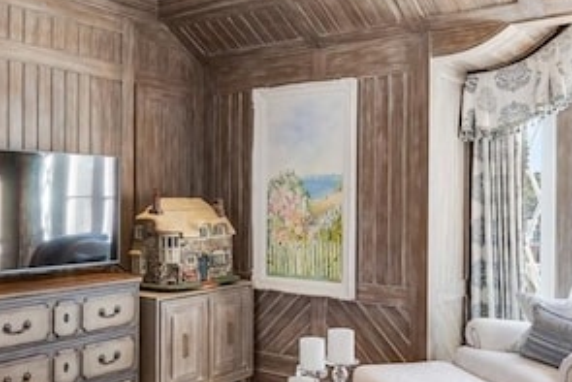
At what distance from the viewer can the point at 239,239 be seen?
473cm

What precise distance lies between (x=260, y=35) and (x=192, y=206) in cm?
131

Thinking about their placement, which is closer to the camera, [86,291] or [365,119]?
[86,291]

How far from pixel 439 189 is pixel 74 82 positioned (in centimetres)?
244

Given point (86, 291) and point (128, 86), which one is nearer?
point (86, 291)

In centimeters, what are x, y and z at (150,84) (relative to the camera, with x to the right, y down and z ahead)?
(-100, -77, 451)

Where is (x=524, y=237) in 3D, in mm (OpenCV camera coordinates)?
(1564, 311, 4313)

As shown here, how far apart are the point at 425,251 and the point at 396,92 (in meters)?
1.04

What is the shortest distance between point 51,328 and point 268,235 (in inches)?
72.4

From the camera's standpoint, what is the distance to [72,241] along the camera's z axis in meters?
3.64

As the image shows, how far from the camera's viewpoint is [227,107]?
4803 millimetres

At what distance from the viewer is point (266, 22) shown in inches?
172

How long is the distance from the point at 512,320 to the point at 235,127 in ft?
7.66

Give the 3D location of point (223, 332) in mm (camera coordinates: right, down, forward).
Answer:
(-435, 972, 4275)

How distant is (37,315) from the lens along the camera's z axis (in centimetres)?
310

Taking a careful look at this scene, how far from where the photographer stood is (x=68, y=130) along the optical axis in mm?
3910

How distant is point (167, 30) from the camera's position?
462 cm

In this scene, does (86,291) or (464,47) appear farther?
(464,47)

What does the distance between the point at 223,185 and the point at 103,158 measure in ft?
3.90

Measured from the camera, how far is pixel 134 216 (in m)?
4.35

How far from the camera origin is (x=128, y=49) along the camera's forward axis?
4335mm
